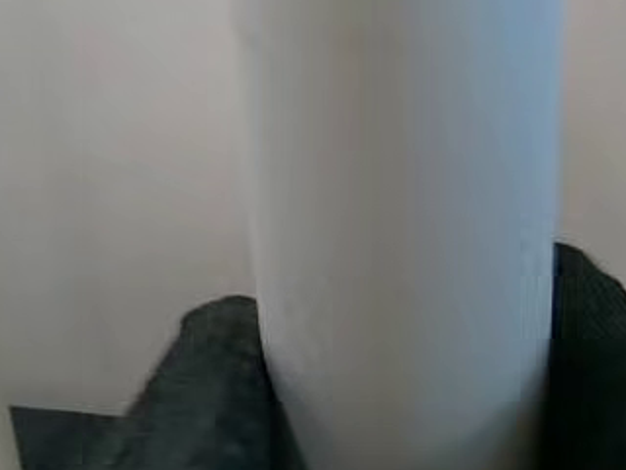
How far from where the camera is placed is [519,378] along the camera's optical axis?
72 millimetres

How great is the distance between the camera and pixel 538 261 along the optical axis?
6.9cm

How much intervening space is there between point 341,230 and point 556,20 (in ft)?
0.082

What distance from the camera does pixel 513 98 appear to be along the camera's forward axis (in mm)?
64

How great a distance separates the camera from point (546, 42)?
0.211ft

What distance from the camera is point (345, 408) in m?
0.071

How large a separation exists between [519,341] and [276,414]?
2.4cm

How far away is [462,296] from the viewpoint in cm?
6.7

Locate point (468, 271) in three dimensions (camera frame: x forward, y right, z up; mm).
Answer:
(66, 13, -3)

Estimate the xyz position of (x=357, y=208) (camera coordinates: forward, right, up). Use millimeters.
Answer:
(65, 4, 2)

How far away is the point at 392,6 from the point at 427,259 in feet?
0.067

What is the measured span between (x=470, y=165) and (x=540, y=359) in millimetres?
21

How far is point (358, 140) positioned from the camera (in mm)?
63

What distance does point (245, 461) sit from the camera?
0.207ft

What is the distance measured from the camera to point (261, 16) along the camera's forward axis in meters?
0.064

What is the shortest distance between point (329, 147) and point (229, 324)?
0.076 ft

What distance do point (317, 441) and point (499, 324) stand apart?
20 mm

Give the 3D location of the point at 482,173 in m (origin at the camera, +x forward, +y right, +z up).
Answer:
(0.064, 0.014, 0.005)
